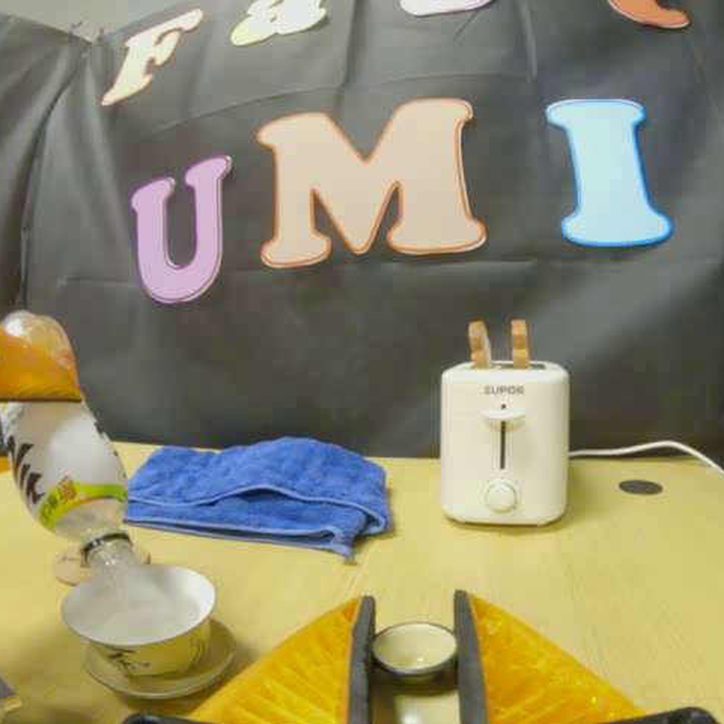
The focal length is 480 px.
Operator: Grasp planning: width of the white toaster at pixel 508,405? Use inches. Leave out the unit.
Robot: 5.1
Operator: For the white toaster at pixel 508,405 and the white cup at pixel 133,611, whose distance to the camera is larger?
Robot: white toaster
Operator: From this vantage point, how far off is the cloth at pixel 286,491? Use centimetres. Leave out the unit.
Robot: 47.6
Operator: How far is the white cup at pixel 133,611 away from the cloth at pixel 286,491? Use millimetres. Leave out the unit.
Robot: 276
